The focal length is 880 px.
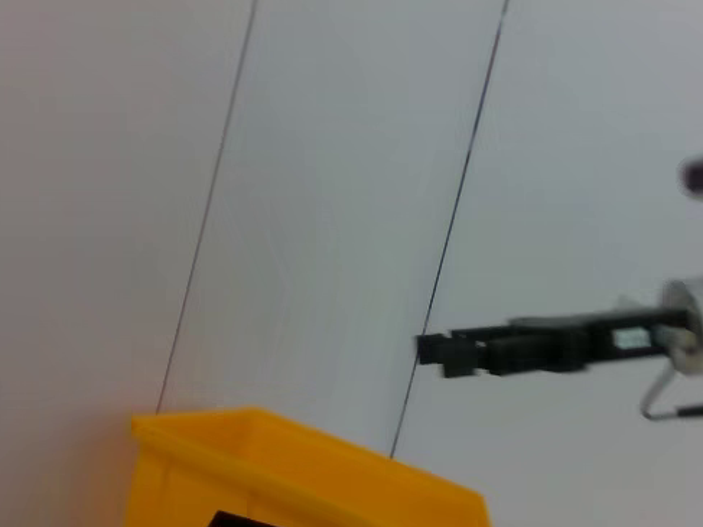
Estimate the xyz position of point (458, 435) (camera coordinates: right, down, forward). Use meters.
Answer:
(0.110, 0.178, 0.916)

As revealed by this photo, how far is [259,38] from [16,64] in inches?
8.21

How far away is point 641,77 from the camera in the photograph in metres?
0.871

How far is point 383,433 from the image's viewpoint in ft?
3.020

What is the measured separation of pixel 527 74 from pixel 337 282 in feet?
1.054

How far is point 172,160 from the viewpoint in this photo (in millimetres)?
559

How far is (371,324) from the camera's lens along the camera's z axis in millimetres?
849

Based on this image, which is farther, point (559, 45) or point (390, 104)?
point (559, 45)

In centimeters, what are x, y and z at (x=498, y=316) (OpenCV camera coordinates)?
(15.0, 5.5, 90.9)

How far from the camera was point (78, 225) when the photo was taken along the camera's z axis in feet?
1.640

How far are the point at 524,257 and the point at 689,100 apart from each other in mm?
210

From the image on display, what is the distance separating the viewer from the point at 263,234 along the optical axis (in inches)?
26.11

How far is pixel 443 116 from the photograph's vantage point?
89.0 cm

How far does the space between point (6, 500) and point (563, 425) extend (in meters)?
0.551

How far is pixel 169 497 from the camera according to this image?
508 millimetres

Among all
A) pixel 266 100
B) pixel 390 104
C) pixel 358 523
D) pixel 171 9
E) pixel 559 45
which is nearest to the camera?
pixel 358 523

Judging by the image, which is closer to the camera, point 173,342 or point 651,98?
point 173,342

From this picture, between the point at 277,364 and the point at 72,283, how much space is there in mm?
248

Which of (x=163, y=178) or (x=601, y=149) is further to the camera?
(x=601, y=149)

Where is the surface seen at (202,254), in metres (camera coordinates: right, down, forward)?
(-0.103, -0.006, 0.606)

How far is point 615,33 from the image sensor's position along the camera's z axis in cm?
88.6

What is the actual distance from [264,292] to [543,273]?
336 mm

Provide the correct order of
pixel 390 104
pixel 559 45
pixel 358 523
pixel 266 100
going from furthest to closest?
pixel 559 45, pixel 390 104, pixel 266 100, pixel 358 523
